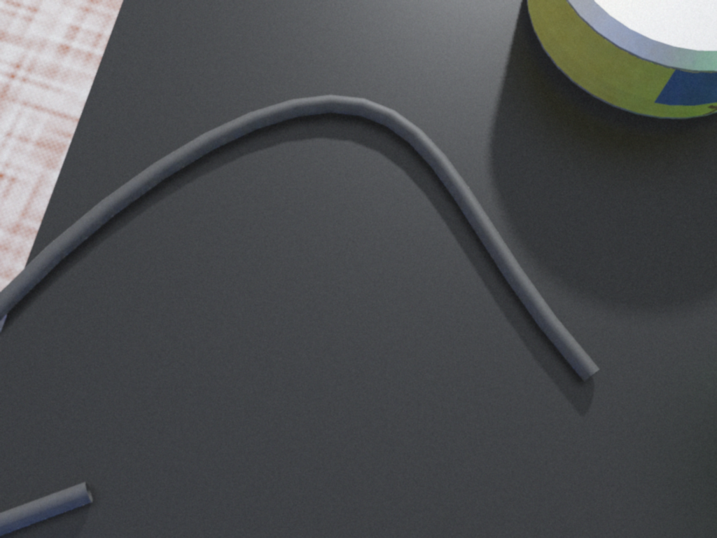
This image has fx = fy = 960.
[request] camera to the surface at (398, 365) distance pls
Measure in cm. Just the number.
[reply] 27.0
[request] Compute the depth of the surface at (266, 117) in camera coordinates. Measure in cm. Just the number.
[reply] 29.1
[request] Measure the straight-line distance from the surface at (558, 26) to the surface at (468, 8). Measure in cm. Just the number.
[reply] 3.6
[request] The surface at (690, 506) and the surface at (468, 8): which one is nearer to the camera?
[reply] surface at (690, 506)
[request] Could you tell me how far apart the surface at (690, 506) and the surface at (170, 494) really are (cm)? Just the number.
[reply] 13.9
